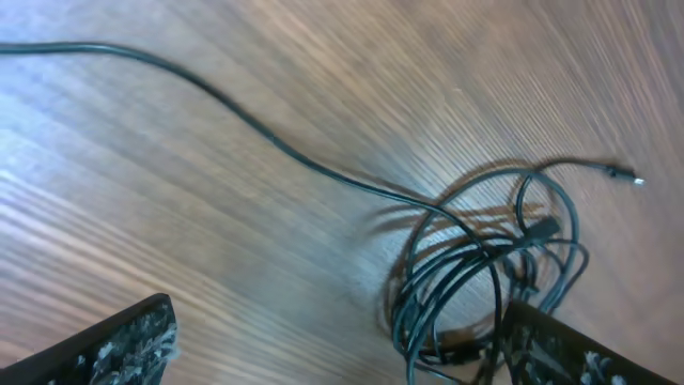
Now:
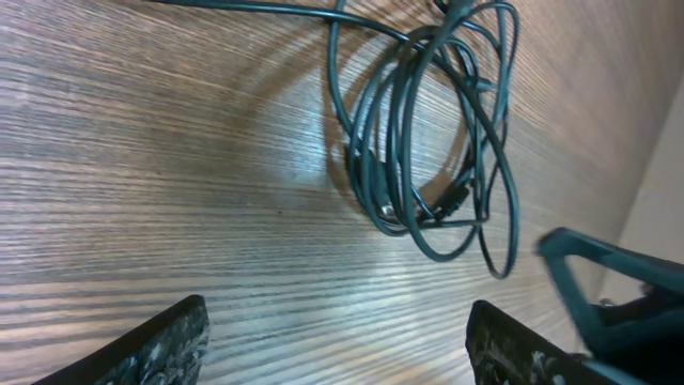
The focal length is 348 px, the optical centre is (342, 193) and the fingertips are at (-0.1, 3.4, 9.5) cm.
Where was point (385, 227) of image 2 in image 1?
[400, 345]
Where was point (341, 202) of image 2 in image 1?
[380, 313]
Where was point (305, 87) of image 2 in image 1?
[395, 237]
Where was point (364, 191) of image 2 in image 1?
[399, 315]
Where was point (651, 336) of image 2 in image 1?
out of view
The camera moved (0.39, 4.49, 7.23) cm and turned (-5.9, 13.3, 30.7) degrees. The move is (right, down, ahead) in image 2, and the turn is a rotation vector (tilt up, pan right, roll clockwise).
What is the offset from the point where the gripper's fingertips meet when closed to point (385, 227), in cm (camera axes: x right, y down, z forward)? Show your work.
Same point in image 1: (400, 345)
Lens distortion: small
Without the rotation = (400, 345) rotated by (5.9, -13.3, -30.7) degrees = (377, 275)
Disparity in y = 275 - 227 = 48 px
Pixels from centre = 275 - 193 = 82 px
Depth = (focal length * move down - pixels from centre * move ahead) / disparity = (348 * 4.49 - 82 * 7.23) / 48 = (1562.52 - 592.86) / 48 = 969.66 / 48 = 20.2 cm
Right of the camera = (x - centre x) * depth / focal length = (385 - 342) * 20.2 / 348 = 2.5 cm
Down from the camera = (y - centre y) * depth / focal length = (227 - 193) * 20.2 / 348 = 2.0 cm
From the fingertips = (right, down, depth) - fingertips = (2.5, 2.0, 20.2) - (-0.1, 3.4, 9.5) = (2.6, -1.4, 10.7) cm
Between the fingers? no
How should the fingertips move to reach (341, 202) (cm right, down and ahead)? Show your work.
Same point in image 1: (380, 313)
Lens distortion: small
Without the rotation = (380, 313) rotated by (5.9, -13.3, -30.7) degrees = (347, 260)
Disparity in y = 260 - 202 = 58 px
Pixels from centre = 260 - 193 = 67 px
Depth = (focal length * move down - pixels from centre * move ahead) / disparity = (348 * 4.49 - 67 * 7.23) / 58 = (1562.52 - 484.41) / 58 = 1078.11 / 58 = 18.6 cm
Right of the camera = (x - centre x) * depth / focal length = (341 - 342) * 18.6 / 348 = -0.1 cm
Down from the camera = (y - centre y) * depth / focal length = (202 - 193) * 18.6 / 348 = 0.5 cm
From the fingertips = (right, down, depth) - fingertips = (-0.1, 0.5, 18.6) - (-0.1, 3.4, 9.5) = (0.0, -2.9, 9.1) cm
Between the fingers? no
